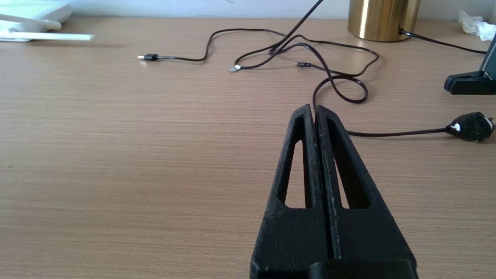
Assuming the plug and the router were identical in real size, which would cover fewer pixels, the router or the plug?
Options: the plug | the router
the router

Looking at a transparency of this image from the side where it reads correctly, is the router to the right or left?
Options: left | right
left

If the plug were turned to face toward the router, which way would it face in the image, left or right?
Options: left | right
left

